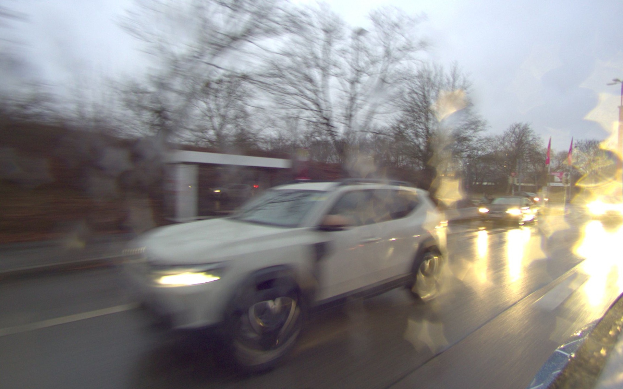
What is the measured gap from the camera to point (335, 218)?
131 inches

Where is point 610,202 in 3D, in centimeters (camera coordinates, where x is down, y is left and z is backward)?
(69, -1879, -1997)

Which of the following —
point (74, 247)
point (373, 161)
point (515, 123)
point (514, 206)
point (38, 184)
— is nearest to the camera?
point (74, 247)

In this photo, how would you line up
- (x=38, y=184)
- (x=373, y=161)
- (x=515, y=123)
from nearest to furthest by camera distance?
(x=38, y=184) < (x=373, y=161) < (x=515, y=123)

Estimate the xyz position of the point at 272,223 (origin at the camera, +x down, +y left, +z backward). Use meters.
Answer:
(0.33, 0.36, -3.36)

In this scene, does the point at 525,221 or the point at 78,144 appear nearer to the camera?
the point at 78,144

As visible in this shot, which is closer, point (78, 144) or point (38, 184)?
point (38, 184)

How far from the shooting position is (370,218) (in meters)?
3.89

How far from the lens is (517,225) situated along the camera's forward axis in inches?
613

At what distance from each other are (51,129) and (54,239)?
168 inches

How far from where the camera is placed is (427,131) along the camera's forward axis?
28.4 m

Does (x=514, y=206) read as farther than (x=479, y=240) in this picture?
Yes

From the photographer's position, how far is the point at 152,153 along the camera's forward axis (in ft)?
44.6

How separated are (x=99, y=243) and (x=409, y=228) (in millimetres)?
7399

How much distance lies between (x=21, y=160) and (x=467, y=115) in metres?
28.5

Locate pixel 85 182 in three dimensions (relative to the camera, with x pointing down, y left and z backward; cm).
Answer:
(-25, 755, -1094)

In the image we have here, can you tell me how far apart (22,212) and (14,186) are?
45.5 inches

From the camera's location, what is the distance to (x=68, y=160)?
10.4m

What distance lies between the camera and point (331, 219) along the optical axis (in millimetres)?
3373

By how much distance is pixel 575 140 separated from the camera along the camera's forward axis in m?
50.9

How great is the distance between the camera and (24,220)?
8.27 m

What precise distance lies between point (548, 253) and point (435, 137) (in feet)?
71.8

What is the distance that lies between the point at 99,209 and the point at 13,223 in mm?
2036
